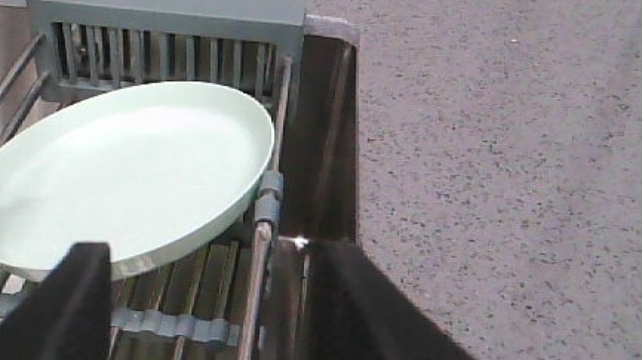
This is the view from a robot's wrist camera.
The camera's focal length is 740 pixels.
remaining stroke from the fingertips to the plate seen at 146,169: 30.3 cm.
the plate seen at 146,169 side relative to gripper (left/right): Left.
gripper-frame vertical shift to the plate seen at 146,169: 12.6 cm down.
